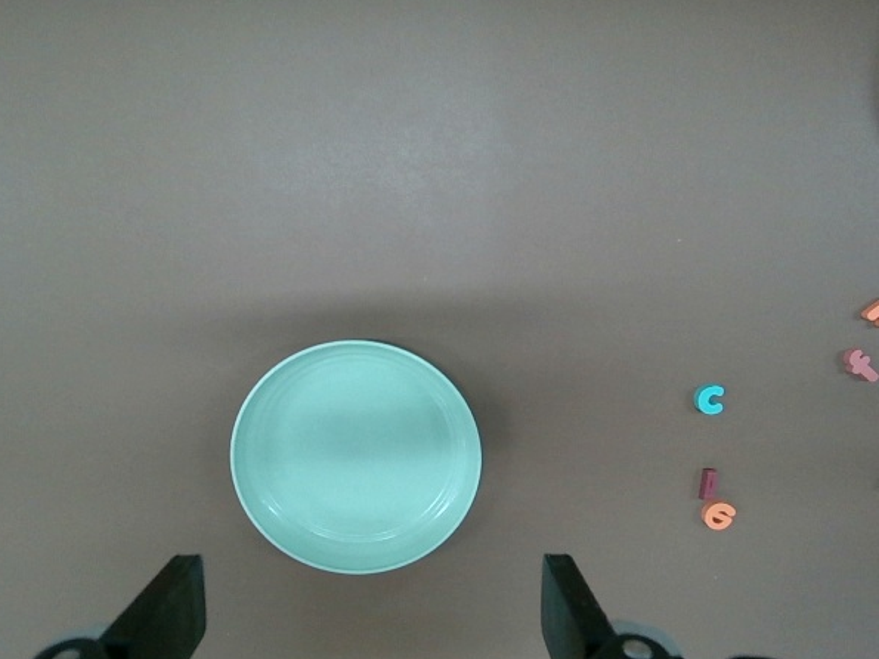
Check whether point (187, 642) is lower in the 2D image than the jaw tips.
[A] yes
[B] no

A

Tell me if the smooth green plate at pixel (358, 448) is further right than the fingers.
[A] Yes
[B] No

B

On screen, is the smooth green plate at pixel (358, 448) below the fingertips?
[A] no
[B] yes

A

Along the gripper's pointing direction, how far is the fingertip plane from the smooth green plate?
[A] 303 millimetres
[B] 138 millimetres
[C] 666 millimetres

A

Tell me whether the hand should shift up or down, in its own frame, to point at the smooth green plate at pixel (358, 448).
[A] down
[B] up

A

